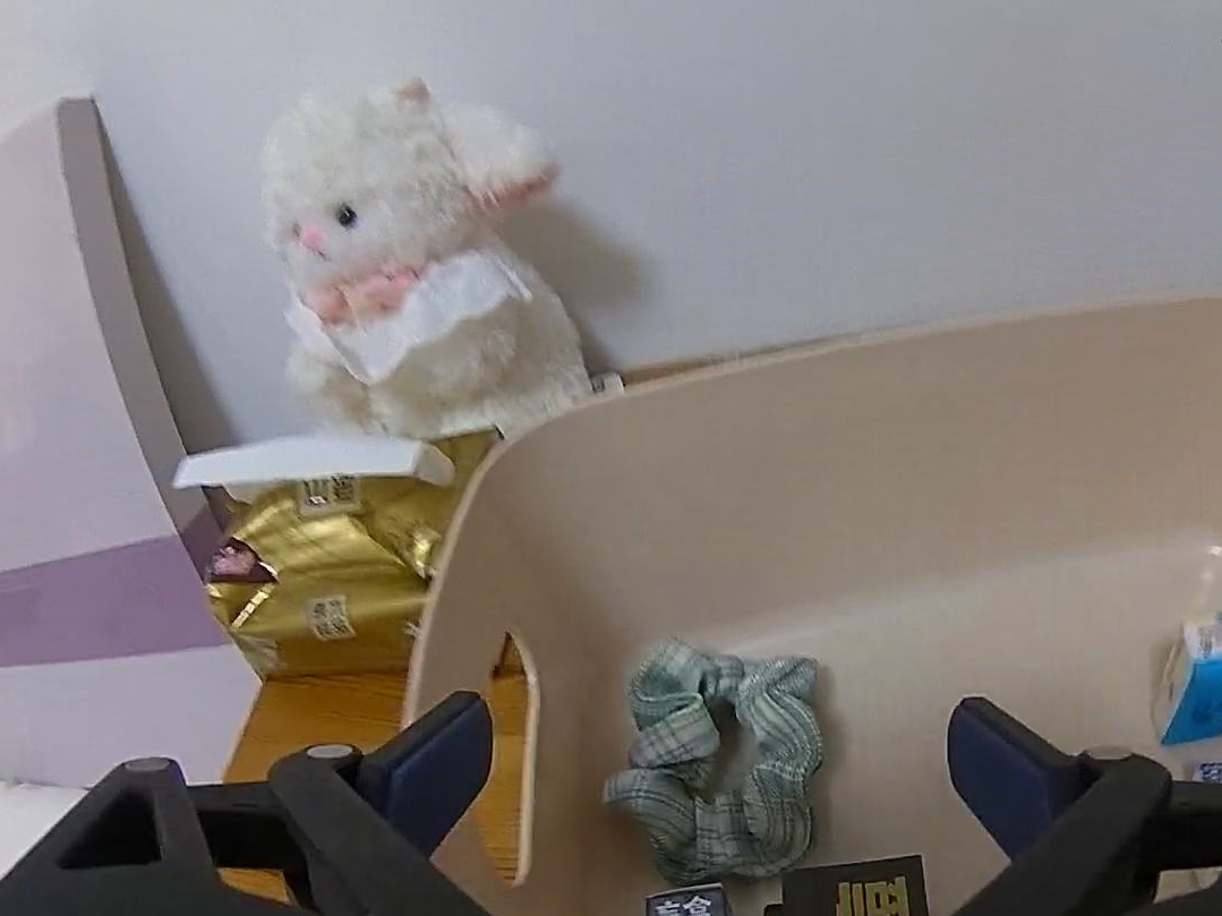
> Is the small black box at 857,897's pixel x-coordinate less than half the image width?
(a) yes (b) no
b
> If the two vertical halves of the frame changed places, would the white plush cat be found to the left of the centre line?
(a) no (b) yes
a
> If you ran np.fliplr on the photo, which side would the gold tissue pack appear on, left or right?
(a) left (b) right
b
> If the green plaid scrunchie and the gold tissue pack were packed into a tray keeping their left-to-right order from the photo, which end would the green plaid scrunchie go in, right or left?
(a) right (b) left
a
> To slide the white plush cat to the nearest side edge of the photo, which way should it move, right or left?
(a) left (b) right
a
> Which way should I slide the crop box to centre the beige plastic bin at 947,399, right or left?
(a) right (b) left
a
